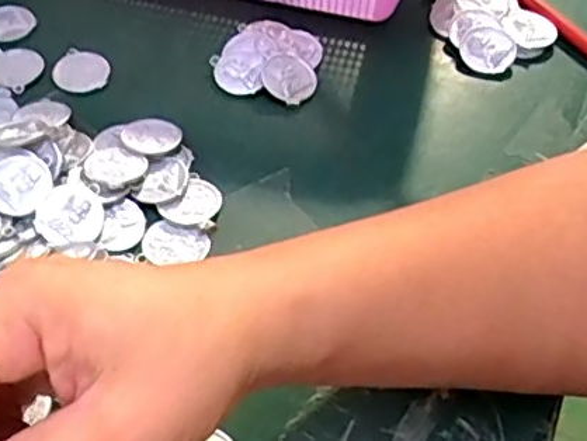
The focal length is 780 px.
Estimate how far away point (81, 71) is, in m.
0.413
